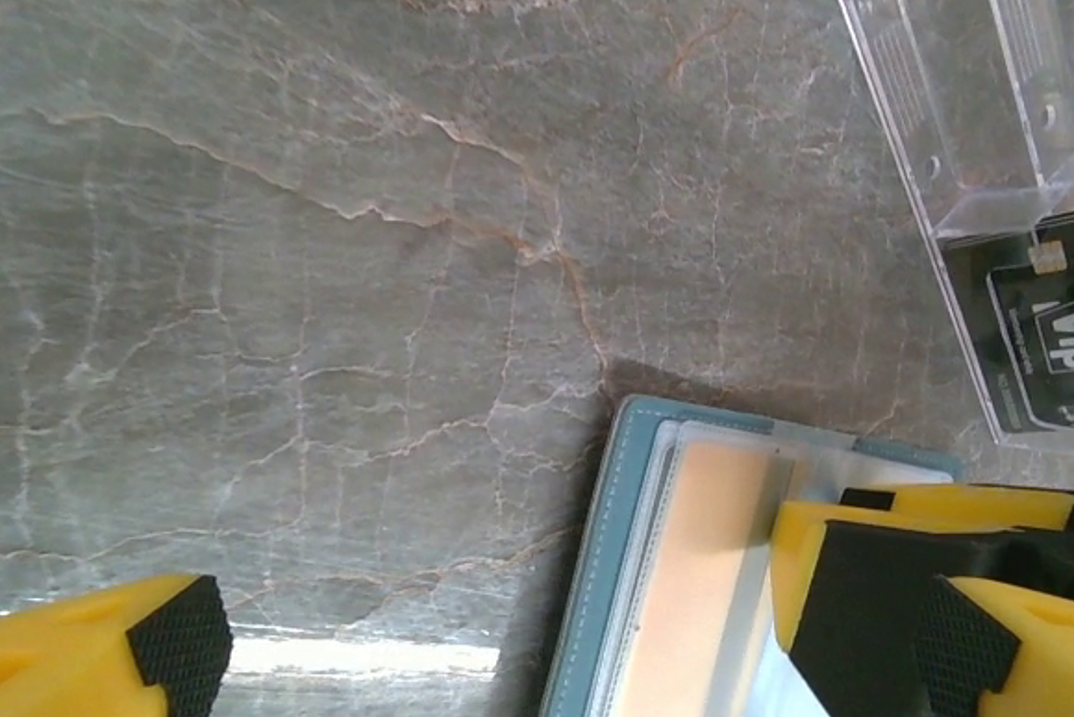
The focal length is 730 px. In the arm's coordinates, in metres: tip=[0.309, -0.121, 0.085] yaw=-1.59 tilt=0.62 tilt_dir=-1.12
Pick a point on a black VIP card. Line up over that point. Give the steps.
Black VIP card: pixel (1071, 330)
Spot straight below the gripper: (389, 452)
Offset right in the image: about 0.214 m
Offset up in the image: about 0.008 m
Image right, in the arm's axes = (cos(yaw), sin(yaw)) = (cos(-1.59), sin(-1.59)) = (-0.019, -1.000)
Image up, in the arm's axes = (-sin(yaw), cos(yaw)) = (1.000, -0.019)
Move = offset right * image right + offset up * image up = 0.214 * (-0.019, -1.000) + 0.008 * (1.000, -0.019) = (0.004, -0.214) m
Target = tip + move = (0.309, -0.121) + (0.004, -0.214) = (0.313, -0.335) m
Length of the move = sqrt(0.004^2 + (-0.214)^2) = 0.214 m
Lined up before moving (within 0.02 m)? 0.214 >= 0.02, so no
